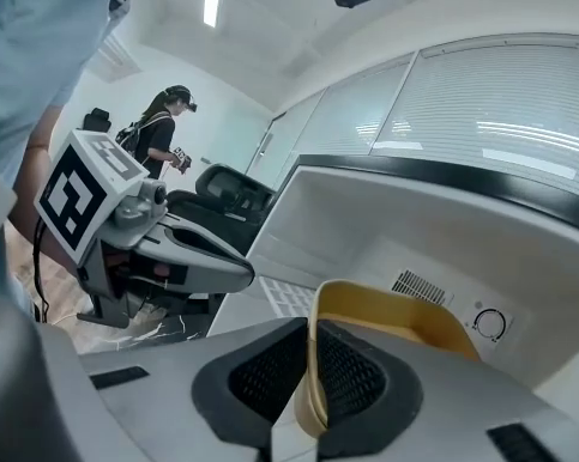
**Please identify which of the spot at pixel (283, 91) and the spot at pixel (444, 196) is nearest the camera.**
The nearer one is the spot at pixel (444, 196).

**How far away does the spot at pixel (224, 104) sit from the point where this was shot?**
The spot at pixel (224, 104) sits about 312 centimetres away.

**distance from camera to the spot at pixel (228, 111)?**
The spot at pixel (228, 111) sits about 320 centimetres away.

